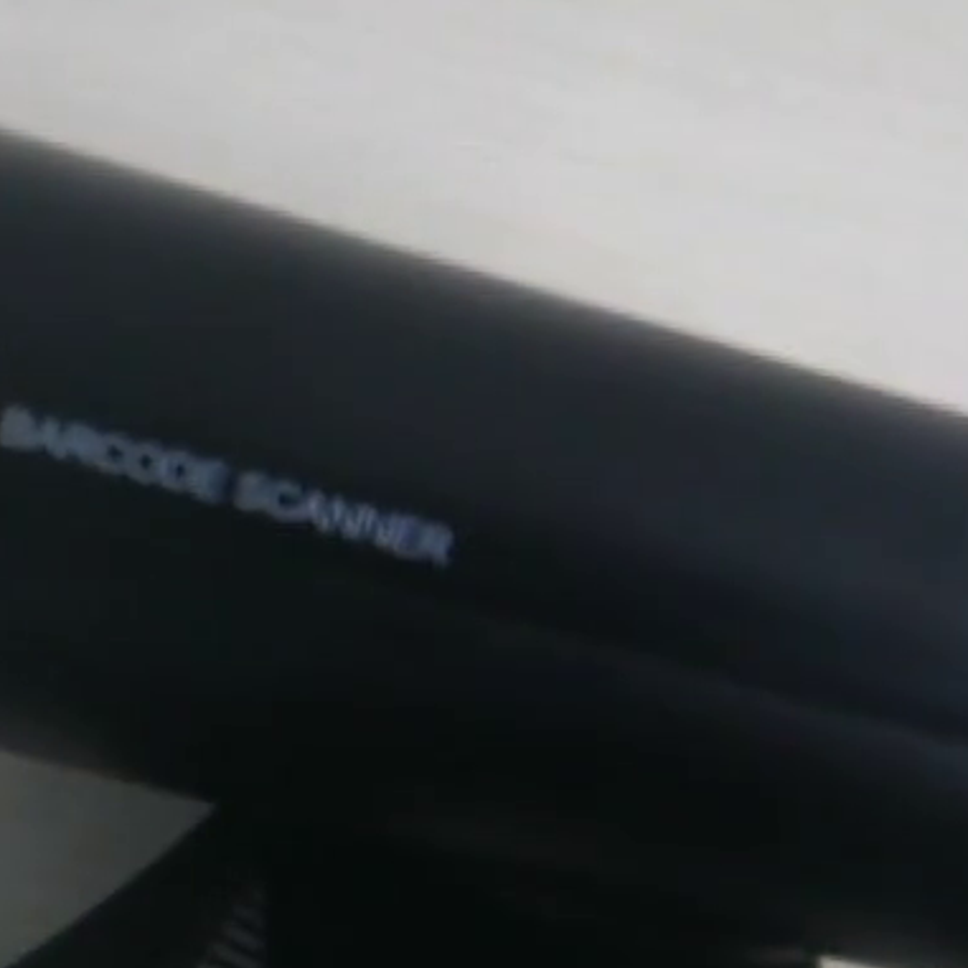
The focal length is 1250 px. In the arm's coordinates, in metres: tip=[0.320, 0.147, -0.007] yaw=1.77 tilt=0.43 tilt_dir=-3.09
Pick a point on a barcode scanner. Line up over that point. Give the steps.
Barcode scanner: pixel (514, 644)
Where the gripper would land: (633, 805)
Gap right in the image ≈ -0.013 m
Gap up in the image ≈ 0.021 m
Image right, in the arm's axes = (cos(yaw), sin(yaw)) = (cos(1.77), sin(1.77)) = (-0.198, 0.980)
Image up, in the arm's axes = (-sin(yaw), cos(yaw)) = (-0.980, -0.198)
Move = gap right × image right + gap up × image up = -0.013 × (-0.198, 0.980) + 0.021 × (-0.980, -0.198) = (-0.018, -0.017) m
Target = tip + move = (0.320, 0.147) + (-0.018, -0.017) = (0.302, 0.130) m
Distance to move = √((-0.018)² + (-0.017)²) = 0.025 m
Lined up to begin with (within 0.02 m)? 0.025 ≥ 0.02, so no
